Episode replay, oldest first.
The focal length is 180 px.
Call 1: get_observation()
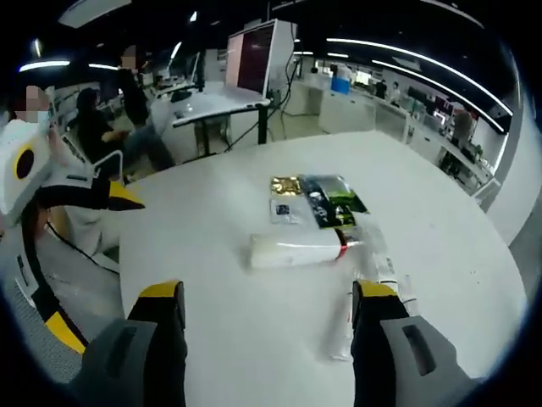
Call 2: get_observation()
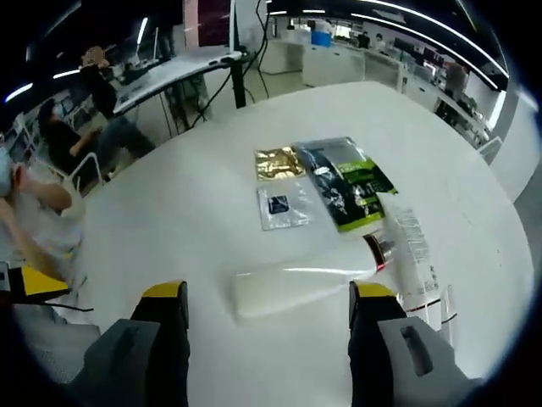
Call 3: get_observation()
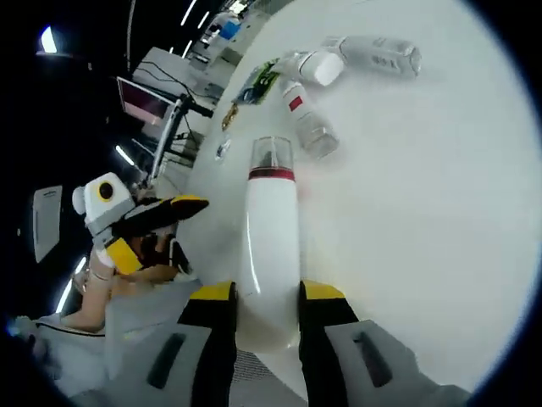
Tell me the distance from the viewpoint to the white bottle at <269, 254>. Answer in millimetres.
99 millimetres.

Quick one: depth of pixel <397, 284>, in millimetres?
78 millimetres.

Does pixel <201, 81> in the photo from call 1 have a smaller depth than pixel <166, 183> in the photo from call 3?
Yes.

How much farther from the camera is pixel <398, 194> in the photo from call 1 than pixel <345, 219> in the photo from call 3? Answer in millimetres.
259 millimetres.

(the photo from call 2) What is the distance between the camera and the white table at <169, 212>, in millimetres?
210 millimetres.

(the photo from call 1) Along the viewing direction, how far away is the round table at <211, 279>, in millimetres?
214 millimetres.

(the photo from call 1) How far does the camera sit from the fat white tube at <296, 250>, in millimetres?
214 millimetres.

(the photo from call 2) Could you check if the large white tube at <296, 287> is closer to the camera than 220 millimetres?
Yes.

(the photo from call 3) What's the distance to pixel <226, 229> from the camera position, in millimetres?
251 millimetres.

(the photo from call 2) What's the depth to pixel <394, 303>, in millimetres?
70 millimetres.

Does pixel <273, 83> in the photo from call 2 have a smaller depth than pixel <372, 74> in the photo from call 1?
Yes.

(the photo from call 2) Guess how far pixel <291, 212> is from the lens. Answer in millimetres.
203 millimetres.

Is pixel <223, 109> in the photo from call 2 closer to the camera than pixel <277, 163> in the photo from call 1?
No.

